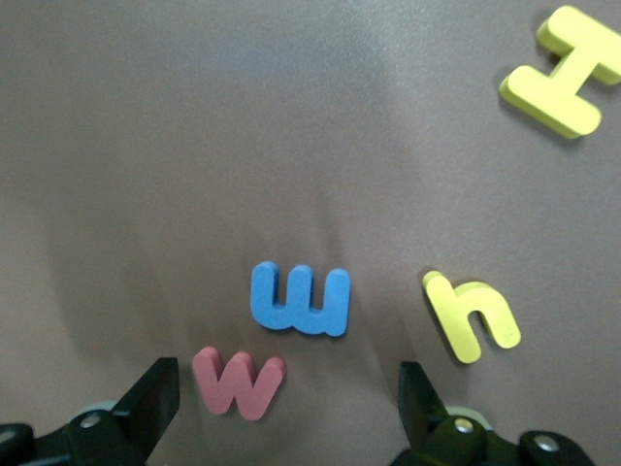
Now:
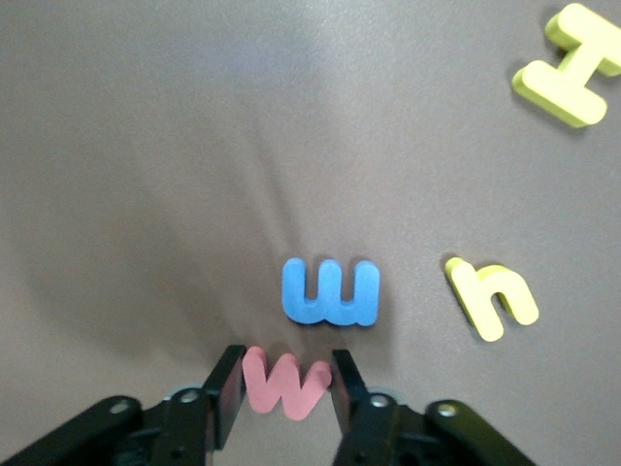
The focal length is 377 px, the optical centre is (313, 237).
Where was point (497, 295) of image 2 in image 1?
[476, 313]
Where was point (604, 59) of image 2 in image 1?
[598, 65]
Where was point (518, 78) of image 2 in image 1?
[504, 84]
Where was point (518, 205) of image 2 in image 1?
[504, 219]
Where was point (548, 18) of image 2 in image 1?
[541, 22]
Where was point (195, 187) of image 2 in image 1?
[173, 185]
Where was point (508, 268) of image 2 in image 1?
[490, 286]
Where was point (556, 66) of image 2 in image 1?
[547, 73]
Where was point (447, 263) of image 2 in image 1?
[425, 276]
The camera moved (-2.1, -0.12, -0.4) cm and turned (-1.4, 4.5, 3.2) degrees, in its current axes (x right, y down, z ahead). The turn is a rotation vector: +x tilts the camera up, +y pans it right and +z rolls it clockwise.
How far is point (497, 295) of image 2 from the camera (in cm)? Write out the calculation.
In image 1: (476, 313)
Lens distortion: small
Without the rotation = (476, 313) rotated by (1.4, -4.5, -3.2) degrees = (445, 293)
Disparity in x = 445 - 497 = -52 px
Pixels from centre = 445 - 313 = 132 px
Depth = (focal length × move right - pixels from centre × move ahead) / disparity = (377 × (-2.1) - 132 × (-0.4)) / (-52) = (-791.7 - (-52.8)) / (-52) = -738.9 / (-52) = 14.2 cm
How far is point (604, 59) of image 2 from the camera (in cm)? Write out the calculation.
In image 1: (598, 65)
Lens distortion: small
Without the rotation = (598, 65) rotated by (1.4, -4.5, -3.2) degrees = (547, 49)
Disparity in x = 547 - 604 = -57 px
Pixels from centre = 547 - 313 = 234 px
Depth = (focal length × move right - pixels from centre × move ahead) / disparity = (377 × (-2.1) - 234 × (-0.4)) / (-57) = (-791.7 - (-93.6)) / (-57) = -698.1 / (-57) = 12.2 cm
